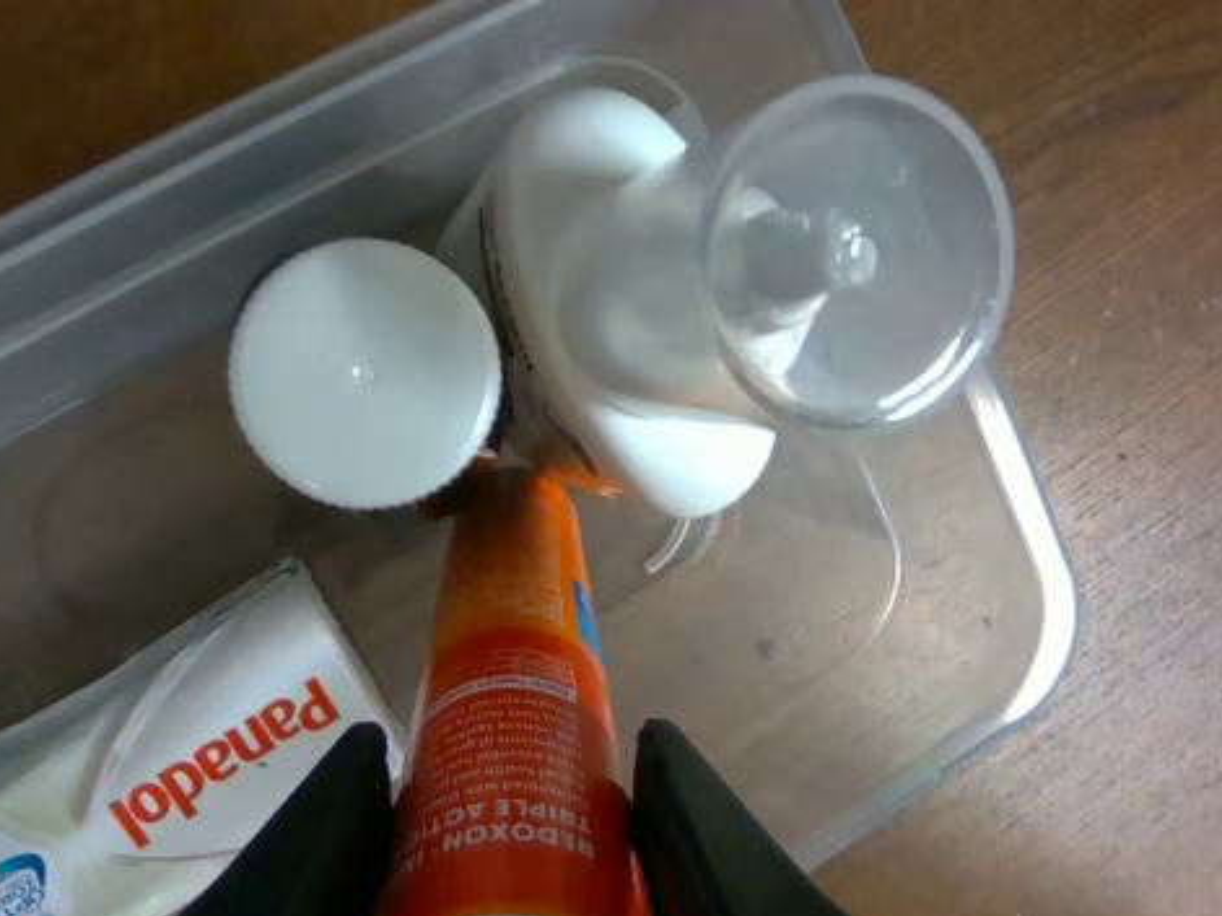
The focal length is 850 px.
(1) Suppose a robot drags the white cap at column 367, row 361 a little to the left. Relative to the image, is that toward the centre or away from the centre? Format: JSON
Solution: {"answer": "away from the centre"}
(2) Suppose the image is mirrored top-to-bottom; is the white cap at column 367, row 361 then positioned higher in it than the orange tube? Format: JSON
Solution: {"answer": "no"}
